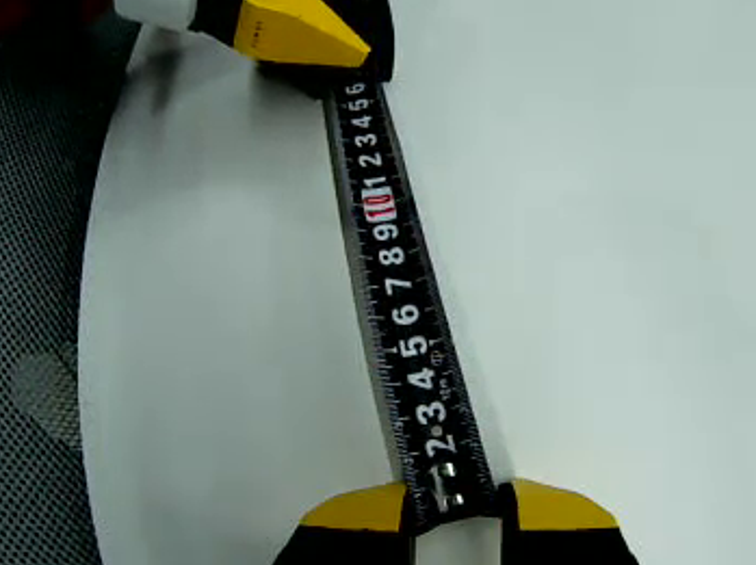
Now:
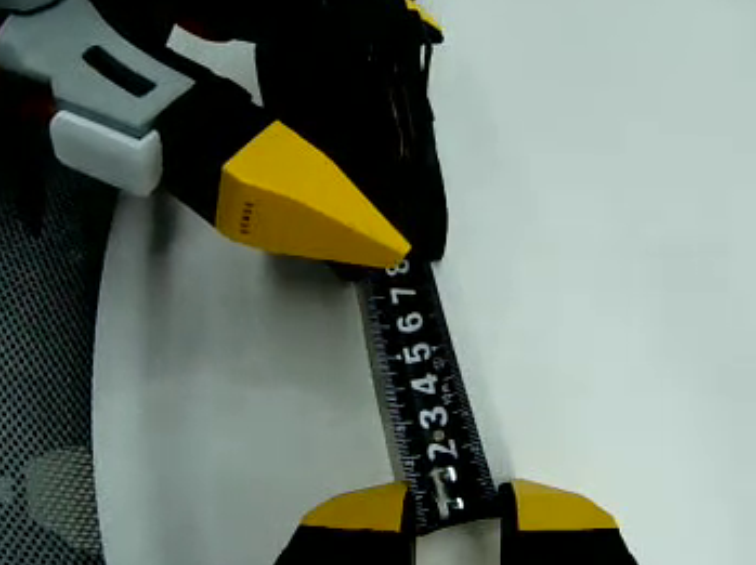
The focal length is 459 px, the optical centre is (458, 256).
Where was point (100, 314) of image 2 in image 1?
[102, 165]
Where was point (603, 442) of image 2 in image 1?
[521, 213]
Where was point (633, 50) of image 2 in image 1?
out of view
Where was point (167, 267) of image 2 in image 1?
[165, 119]
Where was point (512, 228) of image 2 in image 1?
[447, 65]
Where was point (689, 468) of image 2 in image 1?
[605, 242]
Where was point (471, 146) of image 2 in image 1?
[418, 16]
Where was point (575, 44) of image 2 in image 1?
out of view
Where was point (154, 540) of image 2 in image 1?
[126, 336]
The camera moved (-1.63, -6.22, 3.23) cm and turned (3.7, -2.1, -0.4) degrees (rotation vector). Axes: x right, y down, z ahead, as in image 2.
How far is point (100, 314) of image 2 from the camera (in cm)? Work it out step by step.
Same point in image 1: (102, 165)
Lens distortion: too large to triangulate
Depth ≈ 15.8 cm
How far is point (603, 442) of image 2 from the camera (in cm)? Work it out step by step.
Same point in image 1: (521, 213)
Lens distortion: too large to triangulate
Depth ≈ 12.9 cm
